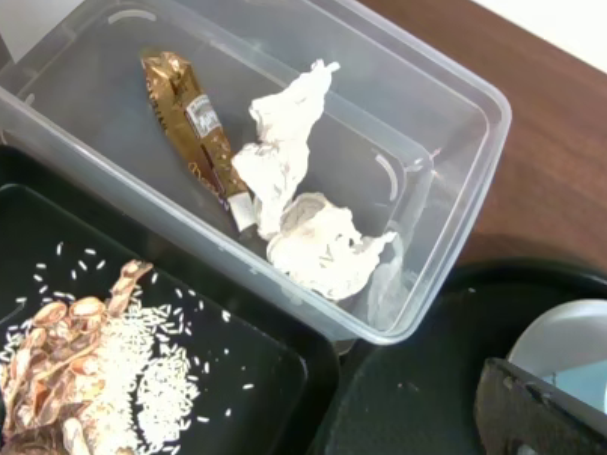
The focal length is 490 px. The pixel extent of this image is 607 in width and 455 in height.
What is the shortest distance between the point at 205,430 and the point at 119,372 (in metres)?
0.07

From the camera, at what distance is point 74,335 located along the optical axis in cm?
29.5

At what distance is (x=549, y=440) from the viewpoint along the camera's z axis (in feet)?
0.26

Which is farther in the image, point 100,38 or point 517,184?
point 517,184

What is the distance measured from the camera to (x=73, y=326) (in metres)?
0.30

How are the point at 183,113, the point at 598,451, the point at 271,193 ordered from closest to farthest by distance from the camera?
the point at 598,451 → the point at 271,193 → the point at 183,113

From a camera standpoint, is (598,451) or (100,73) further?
(100,73)

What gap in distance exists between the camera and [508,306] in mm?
391

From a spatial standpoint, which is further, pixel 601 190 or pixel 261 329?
pixel 601 190

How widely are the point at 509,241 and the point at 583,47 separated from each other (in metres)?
0.23

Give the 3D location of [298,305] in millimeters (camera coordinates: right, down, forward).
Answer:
(-3, 43, 275)

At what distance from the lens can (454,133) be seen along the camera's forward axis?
1.192ft

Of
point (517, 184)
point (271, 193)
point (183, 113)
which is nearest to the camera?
point (271, 193)

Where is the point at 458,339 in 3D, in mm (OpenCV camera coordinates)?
(110, 81, 371)

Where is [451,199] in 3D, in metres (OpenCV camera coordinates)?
(0.092, -0.018, 0.322)

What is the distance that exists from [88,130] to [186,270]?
134 mm

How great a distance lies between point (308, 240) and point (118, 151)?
0.507 feet

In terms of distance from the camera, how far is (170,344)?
31.4 centimetres

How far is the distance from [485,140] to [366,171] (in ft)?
0.33

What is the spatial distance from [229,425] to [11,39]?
0.29 meters

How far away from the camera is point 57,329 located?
0.965ft

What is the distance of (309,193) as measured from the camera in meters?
0.38

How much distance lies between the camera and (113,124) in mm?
354
